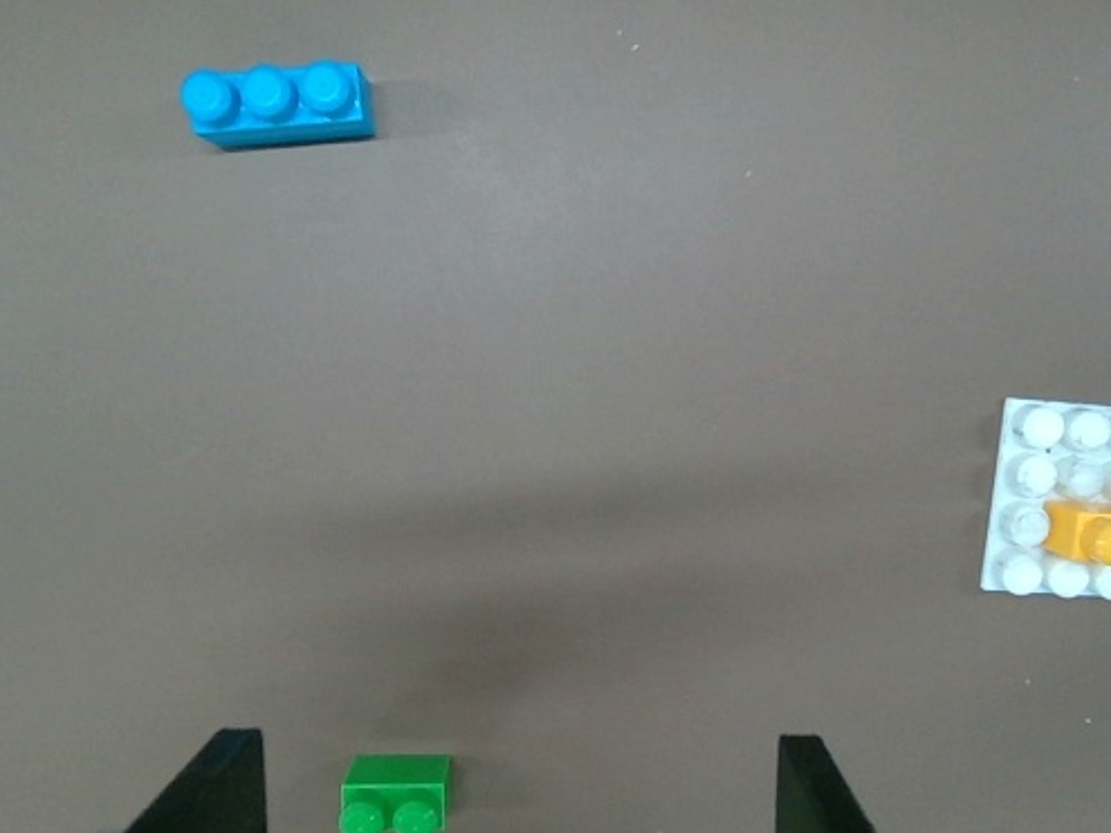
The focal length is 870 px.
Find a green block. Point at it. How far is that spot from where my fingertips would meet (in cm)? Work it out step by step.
Where the fingertips would meet: at (524, 751), depth ≈ 16.4 cm
Green block: at (400, 793), depth ≈ 52.4 cm
Forward = object depth - fingertip depth = 52.4 - 16.4 = 36.0 cm
Right of the fingertips ≈ -9.8 cm
Down from the fingertips ≈ 16.2 cm
Distance = √(forward² + right² + down²) = √(36.0² + (-9.8)² + 16.2²) = 40.7 cm
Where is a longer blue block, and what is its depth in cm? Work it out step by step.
Position in the image: (306, 104)
Edges: (187, 111), (371, 98)
Span in pixels = √((371 - 187)² + (111 - 98)²) = 184 px
Actual span ≈ 9.7 cm
Distance = focal length × actual span / span in pixels = 870 × 9.7 / 184 = 45.9 cm
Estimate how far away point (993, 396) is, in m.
0.557
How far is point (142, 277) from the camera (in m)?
0.520
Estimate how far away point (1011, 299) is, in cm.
55.0
